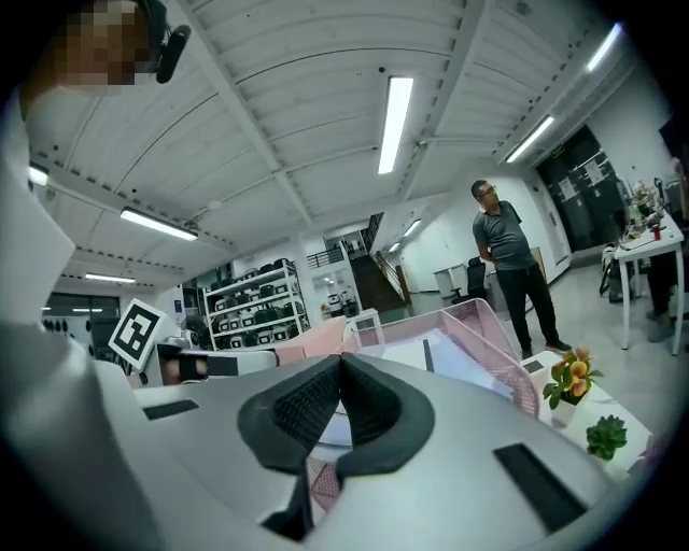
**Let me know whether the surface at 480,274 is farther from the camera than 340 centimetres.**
no

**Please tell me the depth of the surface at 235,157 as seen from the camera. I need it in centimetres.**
141.2

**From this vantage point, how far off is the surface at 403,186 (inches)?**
113.2

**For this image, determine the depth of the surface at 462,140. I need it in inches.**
70.4

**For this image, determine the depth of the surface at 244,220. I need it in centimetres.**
261.6

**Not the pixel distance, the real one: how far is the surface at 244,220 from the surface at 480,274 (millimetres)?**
4287

